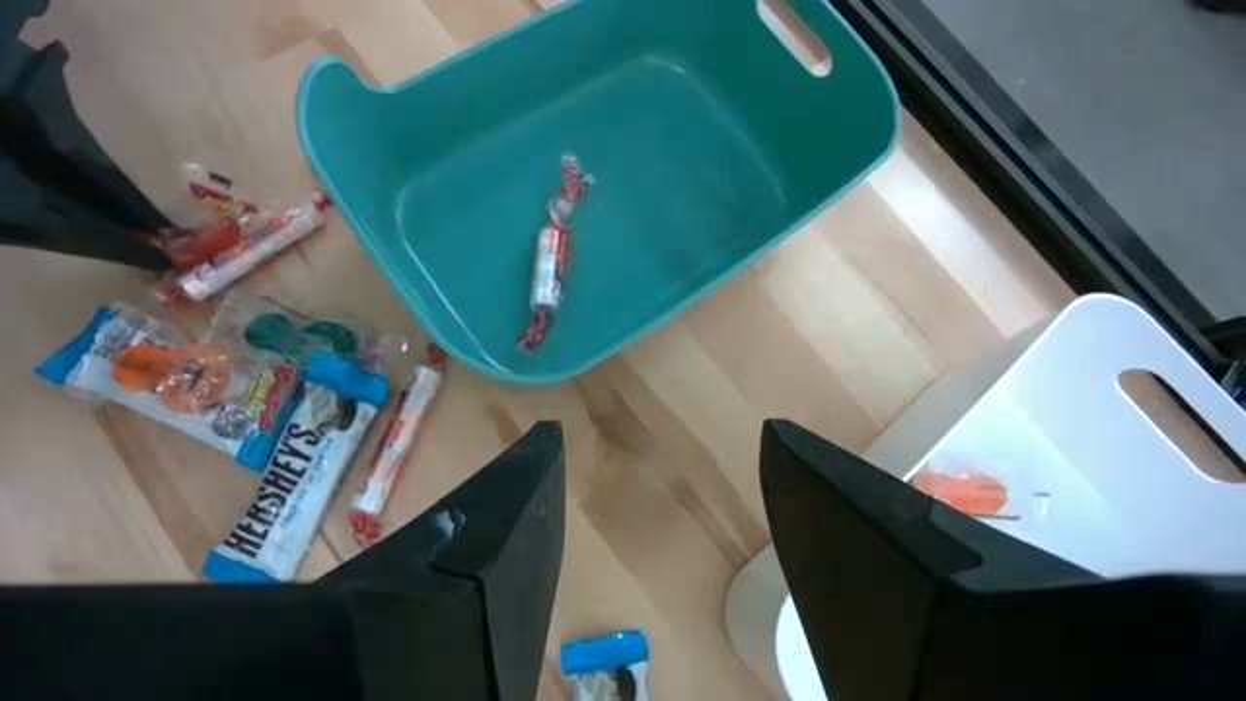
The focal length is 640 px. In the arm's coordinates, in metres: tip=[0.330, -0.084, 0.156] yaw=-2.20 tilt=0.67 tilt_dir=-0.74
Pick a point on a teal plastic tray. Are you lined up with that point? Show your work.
Teal plastic tray: pixel (721, 139)
Spot straight below the gripper: (613, 509)
Error right in the image ≈ 0.053 m
Error up in the image ≈ 0.179 m
Image right, in the arm's axes = (cos(yaw), sin(yaw)) = (cos(-2.20), sin(-2.20)) = (-0.589, -0.808)
Image up, in the arm's axes = (-sin(yaw), cos(yaw)) = (0.808, -0.589)
Move = error right × image right + error up × image up = 0.053 × (-0.589, -0.808) + 0.179 × (0.808, -0.589) = (0.113, -0.148) m
Target = tip + move = (0.330, -0.084) + (0.113, -0.148) = (0.443, -0.232) m
Length of the move = √(0.113² + (-0.148)²) = 0.186 m
Lined up (within 0.02 m)? 0.186 ≥ 0.02, so no
